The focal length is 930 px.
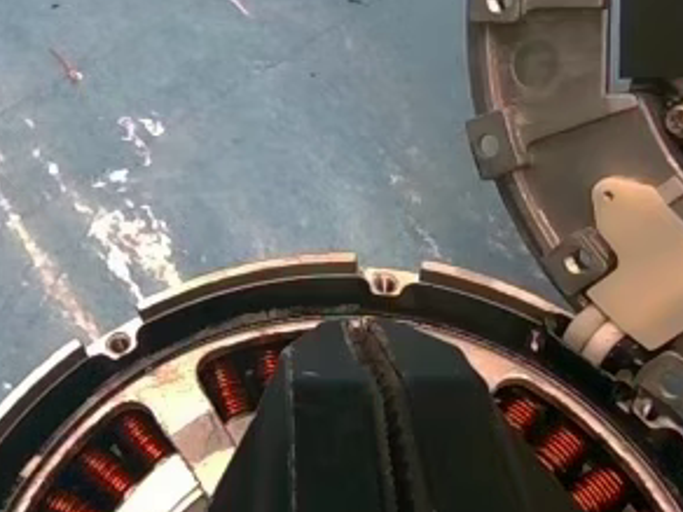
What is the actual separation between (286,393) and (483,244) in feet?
0.302

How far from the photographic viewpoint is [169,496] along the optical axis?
0.113 m

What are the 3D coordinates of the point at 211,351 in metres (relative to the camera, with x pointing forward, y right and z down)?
(0.111, -0.016, 0.012)

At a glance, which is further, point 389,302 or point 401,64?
point 401,64

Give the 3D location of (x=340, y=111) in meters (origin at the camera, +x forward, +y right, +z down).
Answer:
(0.183, 0.000, -0.028)

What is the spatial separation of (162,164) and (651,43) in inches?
3.84

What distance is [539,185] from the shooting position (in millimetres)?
116

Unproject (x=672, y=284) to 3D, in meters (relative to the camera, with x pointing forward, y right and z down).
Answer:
(0.108, 0.037, 0.003)

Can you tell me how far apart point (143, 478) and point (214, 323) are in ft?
0.070

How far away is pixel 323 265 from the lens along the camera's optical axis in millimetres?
115

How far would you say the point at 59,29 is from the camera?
0.642 feet

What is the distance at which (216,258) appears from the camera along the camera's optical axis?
0.166m

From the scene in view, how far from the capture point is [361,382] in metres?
0.085

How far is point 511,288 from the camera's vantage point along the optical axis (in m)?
0.114

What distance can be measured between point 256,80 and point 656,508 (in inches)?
4.54

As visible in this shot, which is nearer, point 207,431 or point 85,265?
point 207,431

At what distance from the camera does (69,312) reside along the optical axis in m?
0.161

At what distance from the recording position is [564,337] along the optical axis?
11.3cm

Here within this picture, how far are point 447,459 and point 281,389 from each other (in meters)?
0.017

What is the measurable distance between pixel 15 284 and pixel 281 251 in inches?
1.91

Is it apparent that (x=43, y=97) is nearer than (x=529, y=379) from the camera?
No
